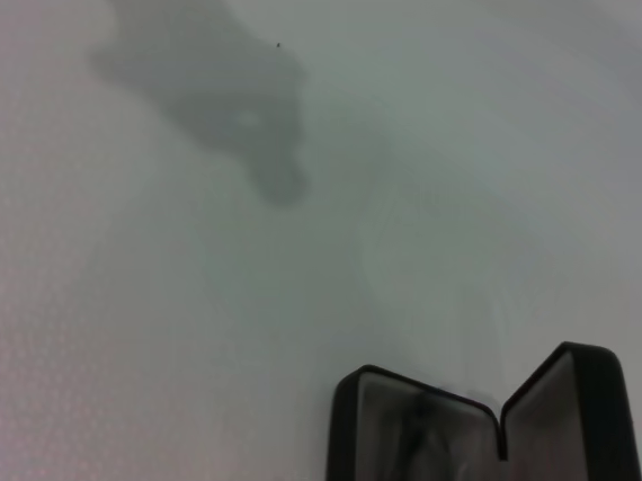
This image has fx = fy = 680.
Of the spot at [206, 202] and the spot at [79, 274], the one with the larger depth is the spot at [206, 202].
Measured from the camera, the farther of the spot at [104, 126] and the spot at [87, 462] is the spot at [104, 126].
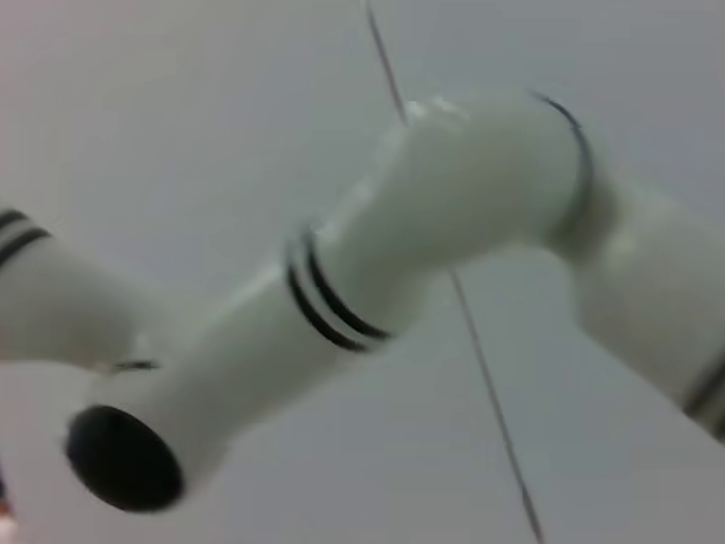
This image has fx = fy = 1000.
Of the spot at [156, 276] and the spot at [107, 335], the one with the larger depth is the spot at [156, 276].
